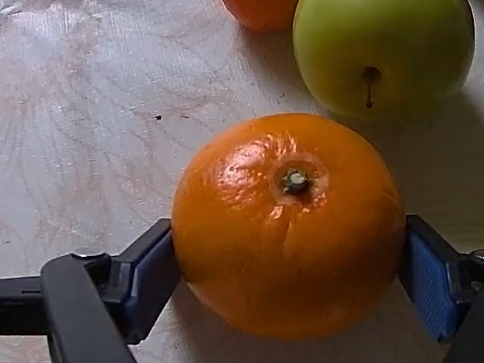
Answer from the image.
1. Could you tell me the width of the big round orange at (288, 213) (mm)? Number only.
52
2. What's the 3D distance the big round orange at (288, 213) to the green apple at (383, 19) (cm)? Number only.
6.1
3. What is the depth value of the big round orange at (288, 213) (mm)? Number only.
118
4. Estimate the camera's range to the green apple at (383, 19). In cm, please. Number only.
15.1
